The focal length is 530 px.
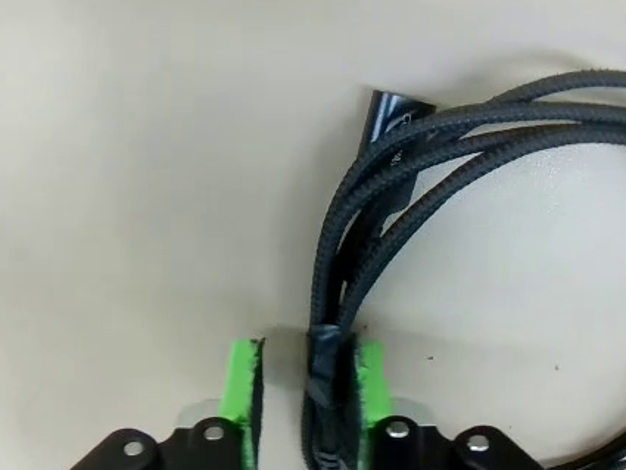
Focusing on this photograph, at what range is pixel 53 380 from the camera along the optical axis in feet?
0.593

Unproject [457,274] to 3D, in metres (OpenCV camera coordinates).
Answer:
(0.045, 0.012, 0.162)

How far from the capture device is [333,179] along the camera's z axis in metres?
0.155

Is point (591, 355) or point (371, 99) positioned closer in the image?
point (371, 99)

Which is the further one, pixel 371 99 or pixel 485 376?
pixel 485 376

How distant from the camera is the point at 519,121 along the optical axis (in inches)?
4.91

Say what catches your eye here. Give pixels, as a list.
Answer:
- coiled black cable [607, 243]

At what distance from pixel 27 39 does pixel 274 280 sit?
11.1cm

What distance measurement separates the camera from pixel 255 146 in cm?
15.3

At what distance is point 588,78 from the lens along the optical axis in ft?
0.409

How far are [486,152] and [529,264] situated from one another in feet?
0.164

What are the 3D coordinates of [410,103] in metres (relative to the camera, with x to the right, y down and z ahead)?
(0.026, -0.035, 0.140)

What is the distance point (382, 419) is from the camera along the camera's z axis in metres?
0.107

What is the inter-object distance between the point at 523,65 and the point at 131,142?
0.119 metres

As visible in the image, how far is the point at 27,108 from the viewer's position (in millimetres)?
151

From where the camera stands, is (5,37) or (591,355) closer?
(5,37)

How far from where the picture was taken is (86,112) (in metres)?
0.151
